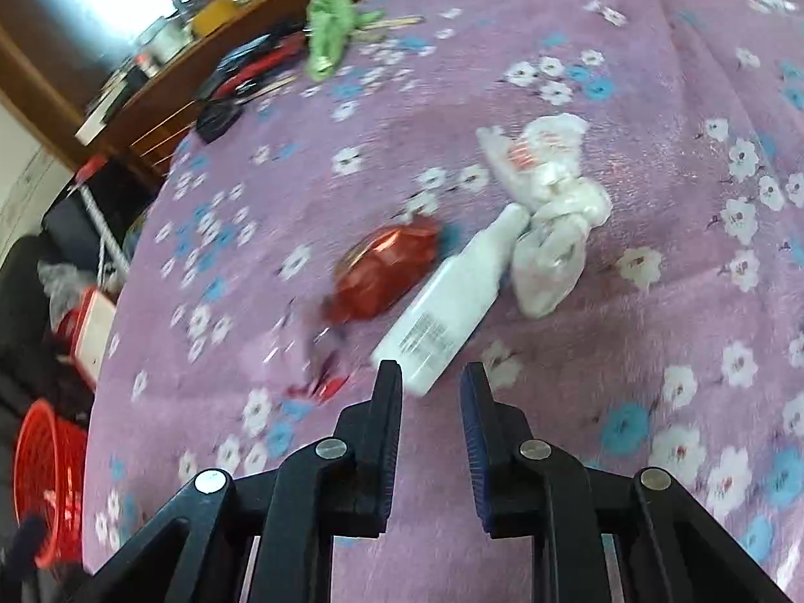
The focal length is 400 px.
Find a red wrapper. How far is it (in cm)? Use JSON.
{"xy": [386, 270], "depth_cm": 19.1}
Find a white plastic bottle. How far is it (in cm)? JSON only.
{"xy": [454, 296], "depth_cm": 16.9}
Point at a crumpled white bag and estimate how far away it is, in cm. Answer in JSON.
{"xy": [554, 212], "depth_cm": 17.1}
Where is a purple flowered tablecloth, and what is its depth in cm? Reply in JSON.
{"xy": [726, 470], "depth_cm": 10.8}
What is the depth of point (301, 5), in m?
0.605
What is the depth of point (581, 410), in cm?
14.8
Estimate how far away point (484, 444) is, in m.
0.081
